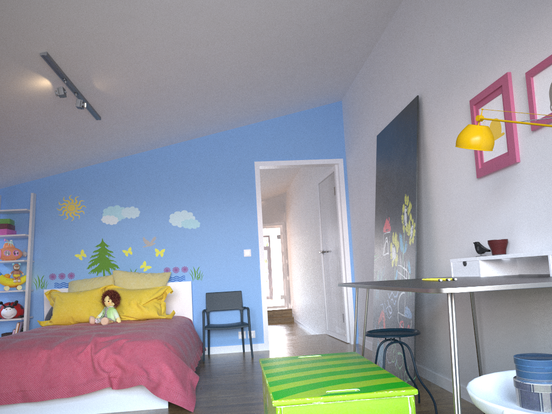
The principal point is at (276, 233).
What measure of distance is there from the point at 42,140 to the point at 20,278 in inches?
61.9

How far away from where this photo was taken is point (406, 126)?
3.53 meters

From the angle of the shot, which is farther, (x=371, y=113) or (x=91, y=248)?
(x=91, y=248)

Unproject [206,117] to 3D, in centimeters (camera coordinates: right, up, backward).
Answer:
(-71, 118, -486)

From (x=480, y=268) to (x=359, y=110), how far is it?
3.02 meters

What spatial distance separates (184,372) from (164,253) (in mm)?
2326

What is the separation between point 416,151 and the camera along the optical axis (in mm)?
3294

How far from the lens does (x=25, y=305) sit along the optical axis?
485 cm

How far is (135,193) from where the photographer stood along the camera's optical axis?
5.32 meters

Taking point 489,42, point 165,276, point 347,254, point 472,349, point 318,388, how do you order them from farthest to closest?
point 347,254 > point 165,276 > point 472,349 > point 489,42 > point 318,388

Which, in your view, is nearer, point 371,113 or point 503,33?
point 503,33

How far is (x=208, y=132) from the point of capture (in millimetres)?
5361

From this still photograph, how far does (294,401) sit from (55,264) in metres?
4.40

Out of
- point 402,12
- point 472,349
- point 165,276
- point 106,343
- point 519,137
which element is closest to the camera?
point 519,137

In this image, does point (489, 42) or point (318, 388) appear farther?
point (489, 42)

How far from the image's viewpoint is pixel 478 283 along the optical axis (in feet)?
5.04

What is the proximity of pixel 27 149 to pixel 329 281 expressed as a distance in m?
3.71

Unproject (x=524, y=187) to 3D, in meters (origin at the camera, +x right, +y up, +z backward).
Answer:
(1.16, 0.21, -2.23)

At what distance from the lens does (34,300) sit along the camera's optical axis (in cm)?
512

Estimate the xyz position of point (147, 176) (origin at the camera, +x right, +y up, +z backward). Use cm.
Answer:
(-144, 64, -535)

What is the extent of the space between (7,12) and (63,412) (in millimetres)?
2351

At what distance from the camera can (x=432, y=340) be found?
3.36 m

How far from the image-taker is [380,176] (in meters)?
4.11
